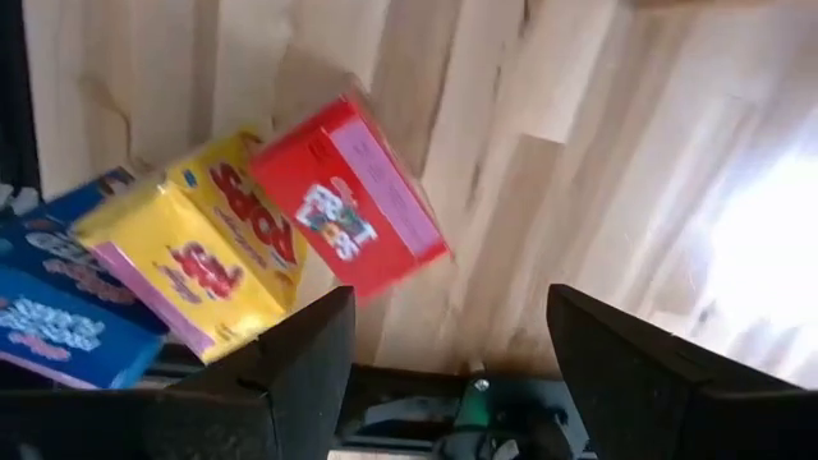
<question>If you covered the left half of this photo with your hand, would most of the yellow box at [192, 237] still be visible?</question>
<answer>no</answer>
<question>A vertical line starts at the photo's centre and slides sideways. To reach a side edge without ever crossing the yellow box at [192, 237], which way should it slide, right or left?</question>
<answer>right</answer>
